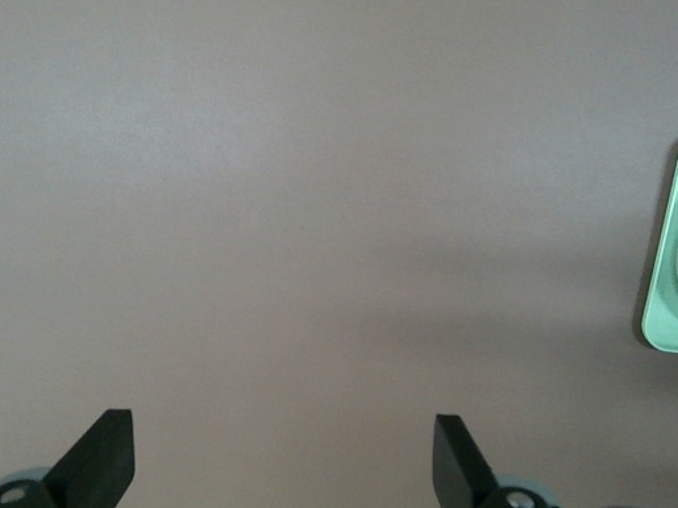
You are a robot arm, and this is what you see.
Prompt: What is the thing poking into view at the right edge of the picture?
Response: Part of a green tray-like object

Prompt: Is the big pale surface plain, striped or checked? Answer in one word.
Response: Plain

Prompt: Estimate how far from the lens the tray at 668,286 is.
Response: 62.9cm

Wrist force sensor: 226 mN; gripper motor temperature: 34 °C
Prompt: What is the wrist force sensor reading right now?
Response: The wrist force sensor reads 226 mN.

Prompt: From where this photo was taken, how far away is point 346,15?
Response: 57.6cm

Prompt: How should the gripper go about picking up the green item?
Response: Move right, then grip its rim gently

